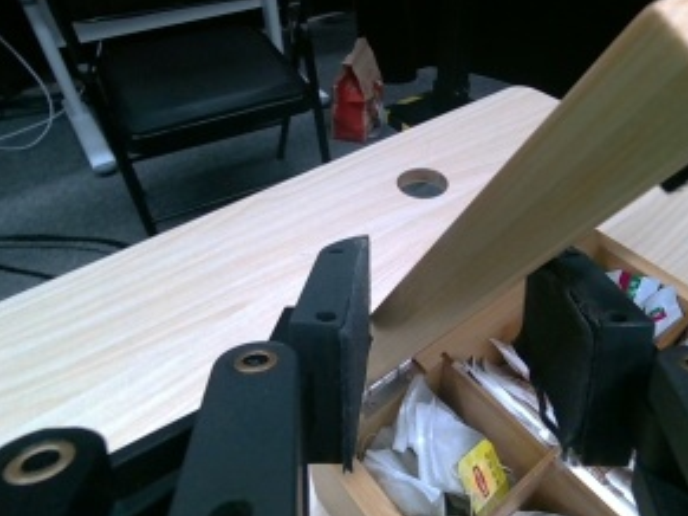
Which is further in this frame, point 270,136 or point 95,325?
point 270,136

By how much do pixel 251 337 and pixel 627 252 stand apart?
0.259 meters

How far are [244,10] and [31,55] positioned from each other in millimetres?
750

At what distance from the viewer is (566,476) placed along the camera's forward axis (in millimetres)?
213

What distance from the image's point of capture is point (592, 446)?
76mm

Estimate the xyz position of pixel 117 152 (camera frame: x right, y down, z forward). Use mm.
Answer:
(-447, -210, 1080)

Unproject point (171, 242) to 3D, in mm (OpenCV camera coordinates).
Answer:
(-143, -13, 452)

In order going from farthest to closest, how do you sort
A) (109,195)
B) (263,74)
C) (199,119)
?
(109,195)
(263,74)
(199,119)

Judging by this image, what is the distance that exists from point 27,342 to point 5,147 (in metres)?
1.721

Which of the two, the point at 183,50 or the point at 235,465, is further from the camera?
the point at 183,50

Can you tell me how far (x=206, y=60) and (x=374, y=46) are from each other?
26.01 inches

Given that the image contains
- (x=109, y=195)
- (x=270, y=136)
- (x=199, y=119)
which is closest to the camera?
(x=199, y=119)

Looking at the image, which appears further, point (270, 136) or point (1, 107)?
point (1, 107)

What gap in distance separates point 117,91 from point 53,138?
0.867 meters

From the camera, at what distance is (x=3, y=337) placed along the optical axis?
38.9cm

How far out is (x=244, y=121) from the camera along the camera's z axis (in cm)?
110.4

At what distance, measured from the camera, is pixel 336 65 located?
212.5 centimetres

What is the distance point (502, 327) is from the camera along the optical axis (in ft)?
0.934

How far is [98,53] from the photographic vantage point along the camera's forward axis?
50.60 inches

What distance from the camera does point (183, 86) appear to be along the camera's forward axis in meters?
1.125

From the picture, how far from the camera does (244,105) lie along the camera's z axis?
1.088 m

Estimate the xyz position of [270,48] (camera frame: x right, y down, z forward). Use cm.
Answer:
(-17.3, -50.4, 125.9)

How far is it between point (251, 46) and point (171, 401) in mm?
1116
